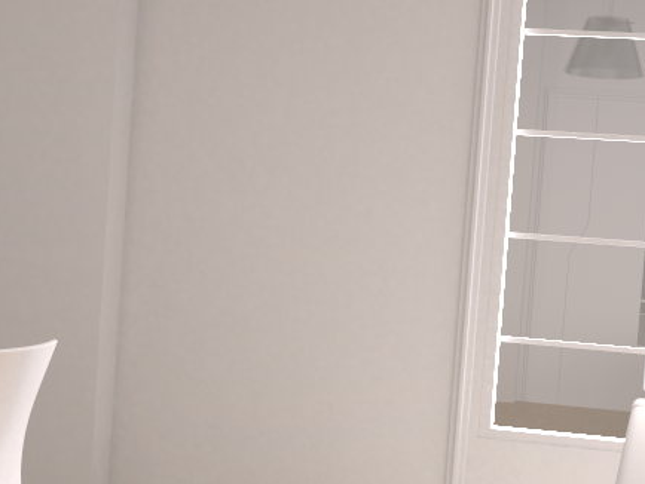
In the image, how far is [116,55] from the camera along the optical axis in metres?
5.34

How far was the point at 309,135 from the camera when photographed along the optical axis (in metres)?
5.32

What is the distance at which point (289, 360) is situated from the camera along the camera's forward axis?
5336mm

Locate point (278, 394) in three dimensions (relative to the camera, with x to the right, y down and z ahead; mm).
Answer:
(-177, 619, 5344)

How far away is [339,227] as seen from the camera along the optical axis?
529 centimetres

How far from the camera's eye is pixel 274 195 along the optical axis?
17.6 ft

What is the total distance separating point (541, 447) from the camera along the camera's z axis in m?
5.07

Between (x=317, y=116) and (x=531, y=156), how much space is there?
0.87 meters

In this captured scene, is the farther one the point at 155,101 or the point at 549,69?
the point at 155,101

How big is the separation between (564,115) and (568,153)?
151mm

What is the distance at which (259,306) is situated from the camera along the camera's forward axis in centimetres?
537

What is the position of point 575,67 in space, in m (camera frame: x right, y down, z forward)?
(0.98, -0.68, 5.10)

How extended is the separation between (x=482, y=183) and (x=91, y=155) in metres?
1.57

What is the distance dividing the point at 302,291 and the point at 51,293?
1018 mm

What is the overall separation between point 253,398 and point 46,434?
0.85 meters

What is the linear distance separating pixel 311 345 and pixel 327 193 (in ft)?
2.01

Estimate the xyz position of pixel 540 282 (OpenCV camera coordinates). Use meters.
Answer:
(0.85, 0.16, 5.13)

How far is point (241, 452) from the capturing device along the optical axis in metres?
5.38

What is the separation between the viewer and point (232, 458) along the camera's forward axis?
17.7 ft
